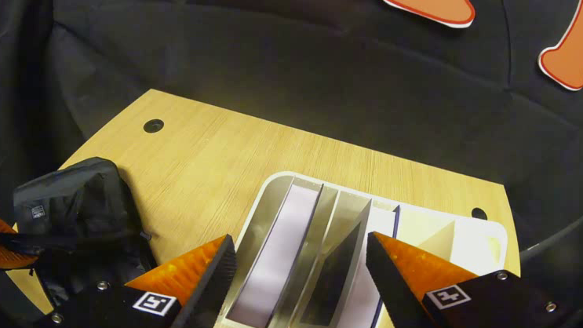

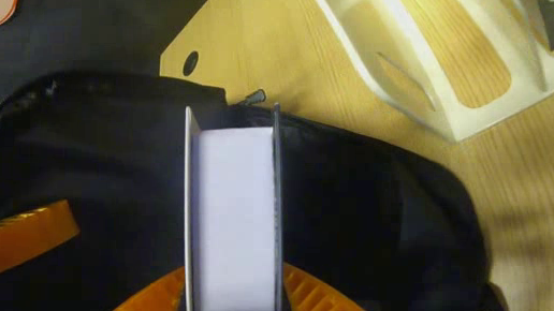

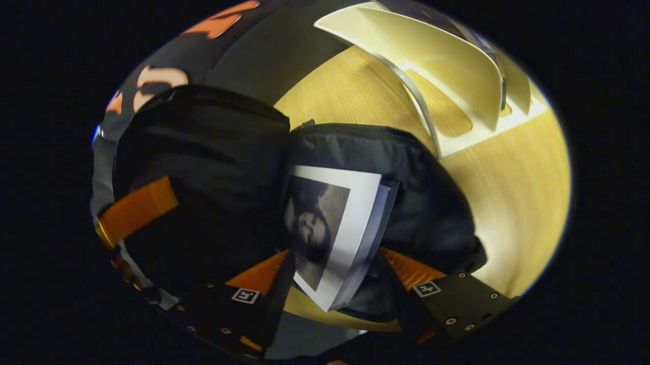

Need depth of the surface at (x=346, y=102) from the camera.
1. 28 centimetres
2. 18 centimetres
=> 1
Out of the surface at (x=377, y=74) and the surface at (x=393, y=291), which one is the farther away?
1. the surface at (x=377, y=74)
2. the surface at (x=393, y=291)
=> 1
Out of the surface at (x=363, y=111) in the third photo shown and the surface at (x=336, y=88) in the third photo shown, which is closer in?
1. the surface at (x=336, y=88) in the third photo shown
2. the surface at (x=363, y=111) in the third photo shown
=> 2
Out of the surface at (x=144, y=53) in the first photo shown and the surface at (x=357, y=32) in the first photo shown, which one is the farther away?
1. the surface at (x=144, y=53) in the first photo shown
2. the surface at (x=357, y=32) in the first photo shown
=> 1
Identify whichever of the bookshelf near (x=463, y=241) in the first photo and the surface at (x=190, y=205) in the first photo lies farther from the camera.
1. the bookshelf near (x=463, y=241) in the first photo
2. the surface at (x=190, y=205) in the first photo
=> 2
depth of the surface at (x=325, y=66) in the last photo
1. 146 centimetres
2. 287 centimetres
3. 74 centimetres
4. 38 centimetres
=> 4
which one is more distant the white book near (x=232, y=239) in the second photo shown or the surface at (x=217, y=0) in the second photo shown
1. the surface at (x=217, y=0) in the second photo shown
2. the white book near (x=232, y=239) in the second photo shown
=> 1
